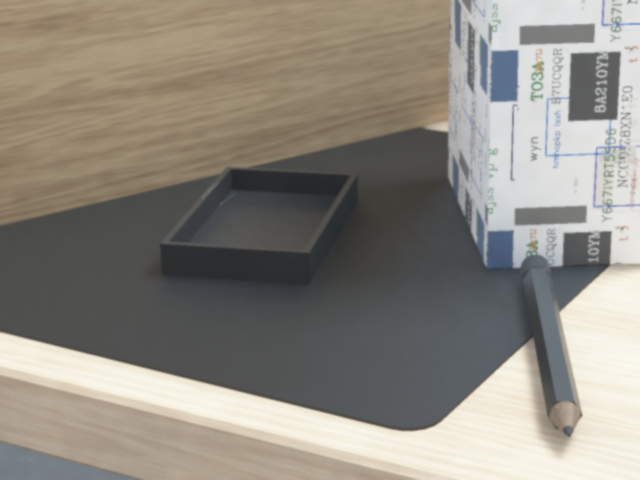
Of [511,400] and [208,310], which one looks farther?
[208,310]

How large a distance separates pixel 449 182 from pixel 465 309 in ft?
0.454

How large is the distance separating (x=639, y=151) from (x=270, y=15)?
0.633 ft

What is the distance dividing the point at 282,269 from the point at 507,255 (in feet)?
0.274

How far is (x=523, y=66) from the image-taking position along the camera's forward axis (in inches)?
22.08

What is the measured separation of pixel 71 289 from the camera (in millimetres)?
578

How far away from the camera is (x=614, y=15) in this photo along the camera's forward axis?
55.6 cm

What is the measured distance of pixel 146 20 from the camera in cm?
65.7

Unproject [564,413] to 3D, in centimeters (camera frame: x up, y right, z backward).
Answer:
(-5.0, 7.1, -46.1)

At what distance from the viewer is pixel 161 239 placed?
62.5 cm

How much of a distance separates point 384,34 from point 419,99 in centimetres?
4.1

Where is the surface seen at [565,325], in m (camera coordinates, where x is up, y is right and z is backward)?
(-0.029, 0.084, -0.543)

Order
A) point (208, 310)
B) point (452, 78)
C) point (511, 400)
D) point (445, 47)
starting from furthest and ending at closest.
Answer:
point (445, 47)
point (452, 78)
point (208, 310)
point (511, 400)

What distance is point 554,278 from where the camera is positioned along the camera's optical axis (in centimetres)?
57.9

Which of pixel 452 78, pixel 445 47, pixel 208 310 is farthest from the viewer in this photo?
pixel 445 47

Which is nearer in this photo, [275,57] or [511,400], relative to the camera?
[511,400]

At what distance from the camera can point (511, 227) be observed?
0.582 meters

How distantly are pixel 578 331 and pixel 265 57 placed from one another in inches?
8.83

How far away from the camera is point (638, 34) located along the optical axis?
0.559 metres

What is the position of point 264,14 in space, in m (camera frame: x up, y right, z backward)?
(0.098, -0.024, -0.691)

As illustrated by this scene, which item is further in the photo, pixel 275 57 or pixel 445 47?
pixel 445 47

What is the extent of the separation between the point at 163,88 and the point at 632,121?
206 mm

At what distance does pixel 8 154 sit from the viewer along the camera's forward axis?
636mm
